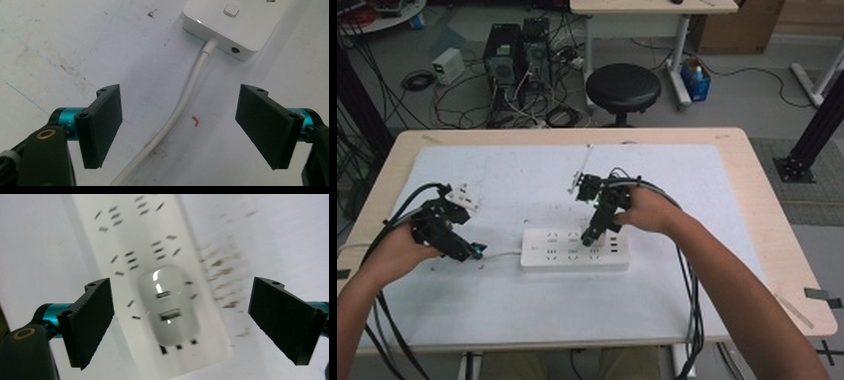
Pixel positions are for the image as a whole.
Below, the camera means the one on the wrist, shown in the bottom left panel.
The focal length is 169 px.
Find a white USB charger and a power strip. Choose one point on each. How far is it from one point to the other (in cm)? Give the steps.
White USB charger: at (167, 305), depth ≈ 14.8 cm
Power strip: at (139, 252), depth ≈ 14.8 cm
Difference across the image ≈ 5.2 cm
Depth difference = 14.8 − 14.8 = 0.0 cm
Straight-line distance = √(difference across the image² + depth difference²) = √(5.2² + 0.0²) = 5.2 cm
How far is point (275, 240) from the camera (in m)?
0.170
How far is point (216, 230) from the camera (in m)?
0.172
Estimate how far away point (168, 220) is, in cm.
14.5
